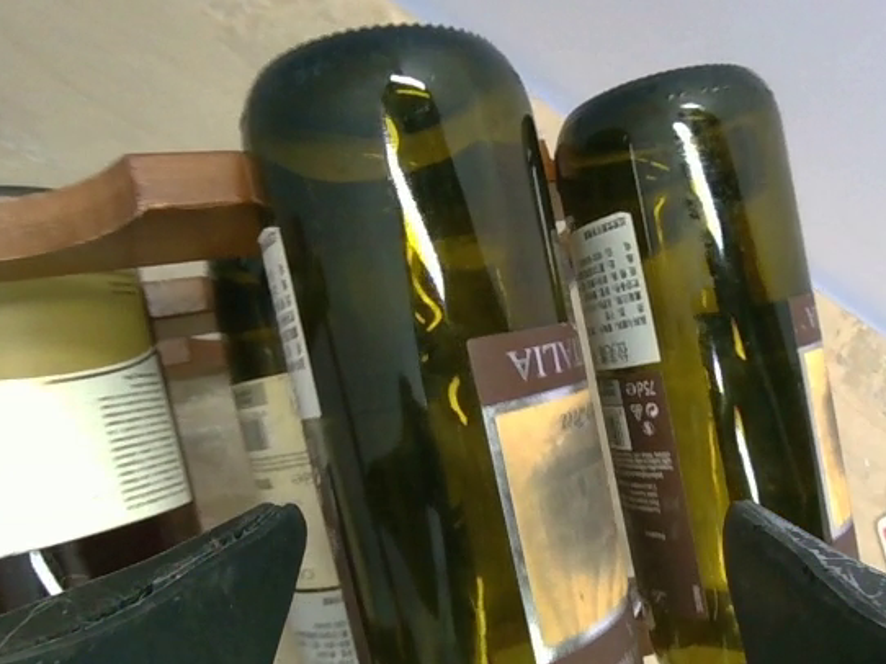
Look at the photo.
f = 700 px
Along the camera's left-right direction, which way would the wine bottle seen at (389, 130) have to move to get closer to the dark labelled bottle seen at (672, 175): left or right?
(a) left
(b) right
Answer: b
If the right side of the image is trimmed away right up to the gripper, is the dark labelled bottle seen at (672, 175) removed?
(a) yes
(b) no
Answer: a
